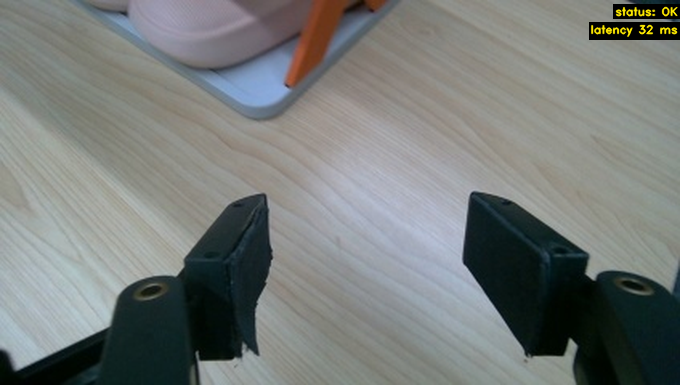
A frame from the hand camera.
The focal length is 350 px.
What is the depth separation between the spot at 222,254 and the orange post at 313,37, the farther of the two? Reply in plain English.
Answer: Compared with the spot at 222,254, the orange post at 313,37 is farther from the lens by 15.7 cm.
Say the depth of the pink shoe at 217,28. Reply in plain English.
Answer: The distance from the camera to the pink shoe at 217,28 comes out to 22.3 cm.
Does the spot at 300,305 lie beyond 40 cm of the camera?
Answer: no
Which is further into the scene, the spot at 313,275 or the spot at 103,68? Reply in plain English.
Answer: Of the spot at 313,275 and the spot at 103,68, the one with the larger depth is the spot at 103,68.
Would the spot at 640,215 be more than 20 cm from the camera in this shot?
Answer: yes
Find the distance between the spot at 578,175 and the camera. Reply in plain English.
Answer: The spot at 578,175 appears at a camera distance of 24.8 cm.
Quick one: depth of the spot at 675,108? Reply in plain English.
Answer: The spot at 675,108 lies at roughly 28.4 cm from the camera.
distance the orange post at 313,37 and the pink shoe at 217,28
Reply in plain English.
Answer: The 3D distance between the orange post at 313,37 and the pink shoe at 217,28 comes to 6.2 cm.
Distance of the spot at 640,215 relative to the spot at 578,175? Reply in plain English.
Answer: In the real scene, the spot at 578,175 and the spot at 640,215 are separated by 4.7 cm, point to point.
